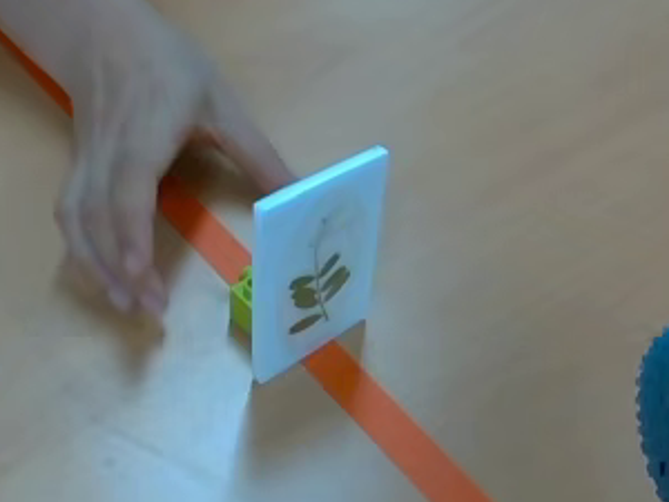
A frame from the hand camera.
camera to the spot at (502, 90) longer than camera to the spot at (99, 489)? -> yes
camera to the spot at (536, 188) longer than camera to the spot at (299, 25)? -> no
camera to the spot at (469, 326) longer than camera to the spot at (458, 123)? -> no
